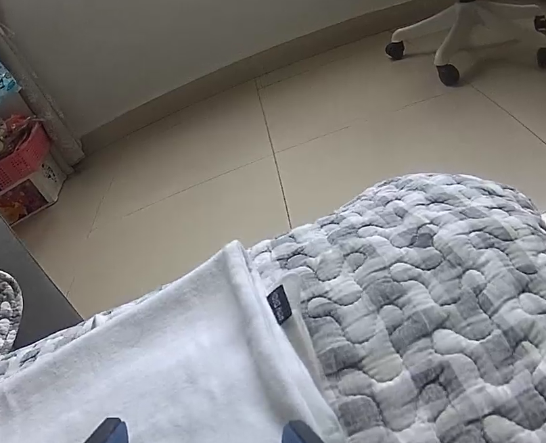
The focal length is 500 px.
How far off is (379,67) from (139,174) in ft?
2.831

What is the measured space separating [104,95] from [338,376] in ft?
6.344

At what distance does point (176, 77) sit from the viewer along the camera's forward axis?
1.926 meters

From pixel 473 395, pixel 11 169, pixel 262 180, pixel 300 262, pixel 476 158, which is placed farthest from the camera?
pixel 11 169

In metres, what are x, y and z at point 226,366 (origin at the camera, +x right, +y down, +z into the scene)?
(-0.019, 0.060, 0.202)

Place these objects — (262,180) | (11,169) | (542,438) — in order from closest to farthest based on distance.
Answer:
(542,438)
(262,180)
(11,169)

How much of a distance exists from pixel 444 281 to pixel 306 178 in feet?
3.171

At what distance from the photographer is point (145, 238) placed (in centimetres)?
127.0

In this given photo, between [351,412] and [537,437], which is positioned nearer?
[537,437]

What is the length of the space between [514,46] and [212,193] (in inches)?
41.48

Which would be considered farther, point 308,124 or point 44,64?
point 44,64

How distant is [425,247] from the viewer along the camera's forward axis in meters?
0.252

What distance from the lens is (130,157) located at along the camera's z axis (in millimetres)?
1778

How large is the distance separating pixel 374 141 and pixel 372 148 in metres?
0.026

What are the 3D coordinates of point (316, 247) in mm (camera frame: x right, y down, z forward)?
(26, 15, 293)

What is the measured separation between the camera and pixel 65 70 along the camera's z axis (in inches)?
72.31

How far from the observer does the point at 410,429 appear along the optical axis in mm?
177

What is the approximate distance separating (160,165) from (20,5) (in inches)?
35.85

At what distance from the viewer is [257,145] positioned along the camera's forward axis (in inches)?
56.61

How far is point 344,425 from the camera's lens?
18.8 cm

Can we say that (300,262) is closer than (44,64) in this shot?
Yes

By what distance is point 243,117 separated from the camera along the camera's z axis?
165.0 cm

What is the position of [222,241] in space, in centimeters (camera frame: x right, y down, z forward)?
(-11.2, 4.3, 111.0)
